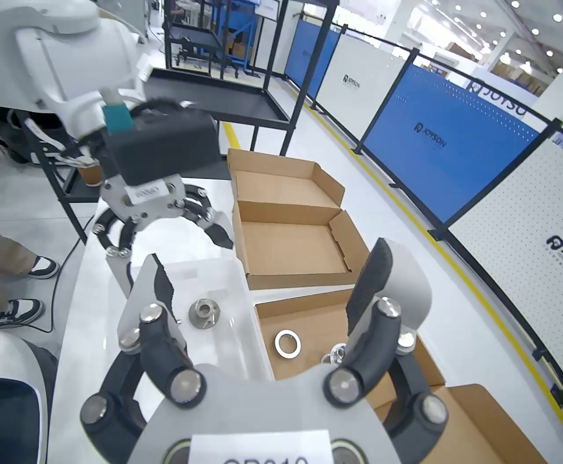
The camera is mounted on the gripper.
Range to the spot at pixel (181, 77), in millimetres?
about 808 millimetres
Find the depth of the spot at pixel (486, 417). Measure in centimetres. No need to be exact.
about 28 centimetres
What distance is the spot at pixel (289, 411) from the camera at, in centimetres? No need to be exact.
about 5 centimetres
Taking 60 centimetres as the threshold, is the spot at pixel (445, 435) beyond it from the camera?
no
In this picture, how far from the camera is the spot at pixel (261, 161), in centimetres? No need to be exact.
about 65 centimetres
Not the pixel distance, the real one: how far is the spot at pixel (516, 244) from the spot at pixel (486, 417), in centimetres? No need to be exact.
about 109 centimetres
